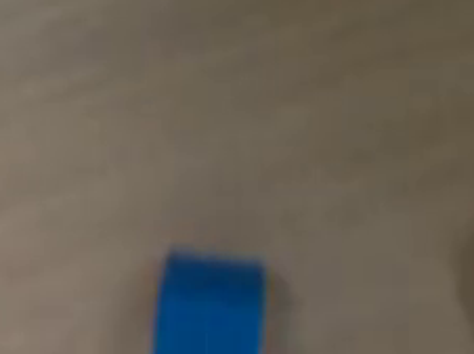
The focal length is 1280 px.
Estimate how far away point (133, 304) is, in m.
0.332
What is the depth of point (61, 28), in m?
0.323
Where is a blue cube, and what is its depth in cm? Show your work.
Pixel: (210, 304)
Opposite edges: (155, 323), (264, 333)
Size in pixels = sqrt((264 - 155)**2 + (333 - 323)**2) = 109 px
Actual size ~ 2.6 cm
Depth = focal length * actual size / size in pixels = 1280 * 2.6 / 109 = 30.5 cm
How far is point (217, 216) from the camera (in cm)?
32.9
